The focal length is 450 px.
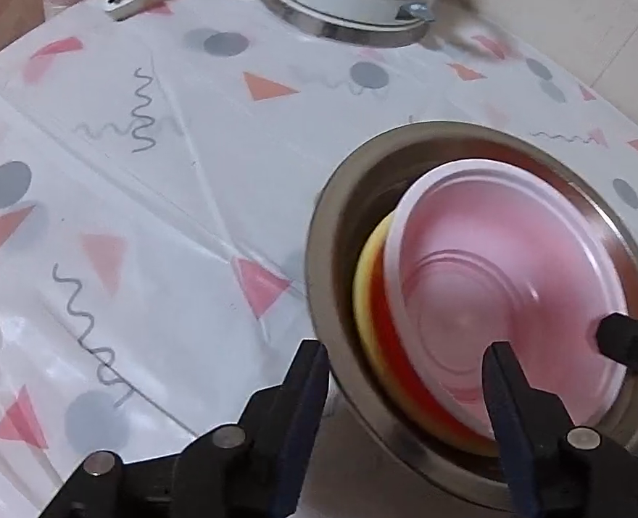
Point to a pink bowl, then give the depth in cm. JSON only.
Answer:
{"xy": [501, 278], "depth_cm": 19.7}

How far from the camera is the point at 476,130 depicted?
0.671 feet

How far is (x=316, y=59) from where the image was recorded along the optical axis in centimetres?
28.4

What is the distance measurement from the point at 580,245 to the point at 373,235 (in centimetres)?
9.8

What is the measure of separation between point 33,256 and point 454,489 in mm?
195

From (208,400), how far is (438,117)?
0.735ft

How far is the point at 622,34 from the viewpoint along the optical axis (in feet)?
1.051

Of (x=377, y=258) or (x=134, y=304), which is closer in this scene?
(x=377, y=258)

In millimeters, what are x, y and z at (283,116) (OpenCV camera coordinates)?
(-23, -82, 250)

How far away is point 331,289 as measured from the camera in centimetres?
14.4

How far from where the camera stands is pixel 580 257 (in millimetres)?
177

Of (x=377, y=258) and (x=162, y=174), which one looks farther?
(x=162, y=174)

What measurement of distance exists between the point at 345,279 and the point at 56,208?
0.148 metres

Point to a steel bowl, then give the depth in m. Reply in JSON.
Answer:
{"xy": [328, 237], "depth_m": 0.154}

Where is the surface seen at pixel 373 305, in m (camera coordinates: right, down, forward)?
(0.018, 0.015, 0.145)

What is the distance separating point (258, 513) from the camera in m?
0.071

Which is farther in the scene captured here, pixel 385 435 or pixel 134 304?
pixel 134 304

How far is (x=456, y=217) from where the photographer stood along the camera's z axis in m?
0.186

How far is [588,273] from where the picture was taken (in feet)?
0.572
